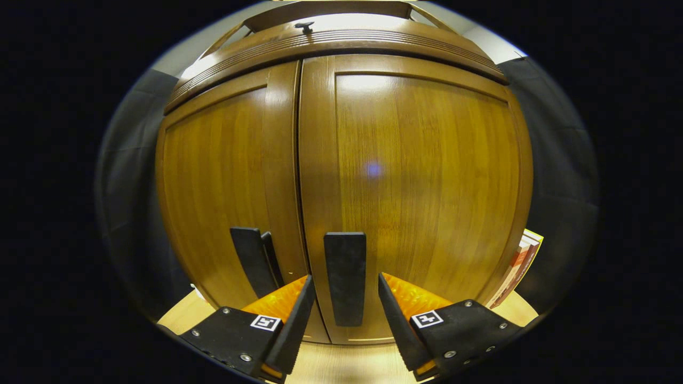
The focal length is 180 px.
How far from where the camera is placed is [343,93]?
126 millimetres

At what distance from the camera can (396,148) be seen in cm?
13.4

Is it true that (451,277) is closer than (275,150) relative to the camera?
No

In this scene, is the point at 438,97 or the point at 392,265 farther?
the point at 392,265

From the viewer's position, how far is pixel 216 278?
187mm

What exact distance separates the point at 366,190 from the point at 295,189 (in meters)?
0.062

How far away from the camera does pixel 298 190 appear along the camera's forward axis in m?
0.148

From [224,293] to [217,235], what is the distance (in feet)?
0.504

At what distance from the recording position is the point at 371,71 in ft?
0.387

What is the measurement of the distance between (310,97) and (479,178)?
0.615 ft

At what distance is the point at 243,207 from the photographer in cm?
15.4

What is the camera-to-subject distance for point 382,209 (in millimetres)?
147

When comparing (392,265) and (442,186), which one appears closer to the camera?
(442,186)

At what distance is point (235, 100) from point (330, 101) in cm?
11.0

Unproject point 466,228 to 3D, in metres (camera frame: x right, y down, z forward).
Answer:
(0.132, 0.040, 0.145)

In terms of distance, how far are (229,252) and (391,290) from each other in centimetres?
19.0

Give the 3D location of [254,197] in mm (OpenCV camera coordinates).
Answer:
(-87, 1, 151)

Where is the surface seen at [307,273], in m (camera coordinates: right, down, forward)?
(-0.038, 0.095, 0.163)

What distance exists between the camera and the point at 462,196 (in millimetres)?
138

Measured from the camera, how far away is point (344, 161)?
140mm

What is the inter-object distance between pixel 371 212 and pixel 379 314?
17.4cm
